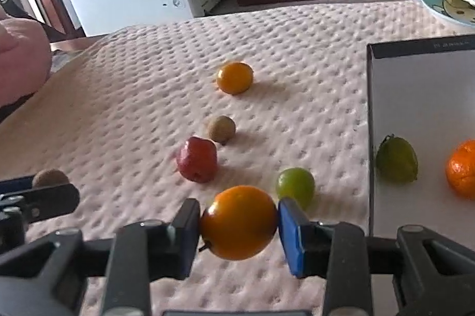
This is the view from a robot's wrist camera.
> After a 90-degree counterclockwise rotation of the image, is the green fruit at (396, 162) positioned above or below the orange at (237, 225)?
above
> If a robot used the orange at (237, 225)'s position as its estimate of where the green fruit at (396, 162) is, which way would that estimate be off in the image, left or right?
left
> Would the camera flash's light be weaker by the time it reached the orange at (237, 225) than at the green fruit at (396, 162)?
no
